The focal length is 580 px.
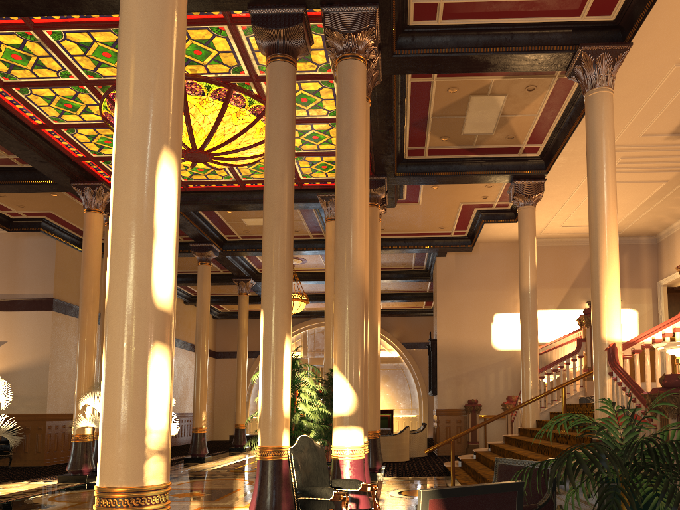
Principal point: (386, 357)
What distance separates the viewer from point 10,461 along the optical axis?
14.0 m

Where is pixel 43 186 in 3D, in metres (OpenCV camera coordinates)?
(-6.97, -3.46, 11.69)

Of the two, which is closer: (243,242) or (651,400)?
(651,400)

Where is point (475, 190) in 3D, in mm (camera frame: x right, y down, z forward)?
(1956, -3755, 12934)

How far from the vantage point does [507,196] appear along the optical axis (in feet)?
43.7

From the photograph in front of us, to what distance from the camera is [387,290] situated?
924 inches

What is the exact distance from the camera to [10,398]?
586 inches

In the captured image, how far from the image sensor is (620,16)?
284 inches

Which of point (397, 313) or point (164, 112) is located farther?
point (397, 313)

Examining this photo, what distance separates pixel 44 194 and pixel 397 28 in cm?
964

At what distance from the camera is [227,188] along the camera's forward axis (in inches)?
495

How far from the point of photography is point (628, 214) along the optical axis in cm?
1496

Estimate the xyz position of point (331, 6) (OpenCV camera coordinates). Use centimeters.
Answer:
(-67, -398, 655)

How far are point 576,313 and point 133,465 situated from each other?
15.7 metres

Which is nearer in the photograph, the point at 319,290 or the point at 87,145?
the point at 87,145

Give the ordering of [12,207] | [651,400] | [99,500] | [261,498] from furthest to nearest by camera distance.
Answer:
1. [12,207]
2. [261,498]
3. [651,400]
4. [99,500]

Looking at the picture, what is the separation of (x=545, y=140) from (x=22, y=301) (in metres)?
13.4

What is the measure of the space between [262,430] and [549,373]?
6.93m

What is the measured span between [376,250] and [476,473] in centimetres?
483

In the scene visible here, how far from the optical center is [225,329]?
28690mm

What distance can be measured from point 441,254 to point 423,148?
6424 mm

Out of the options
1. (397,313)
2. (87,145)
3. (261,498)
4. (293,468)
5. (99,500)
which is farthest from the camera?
(397,313)

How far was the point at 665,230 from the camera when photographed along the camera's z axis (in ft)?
53.7
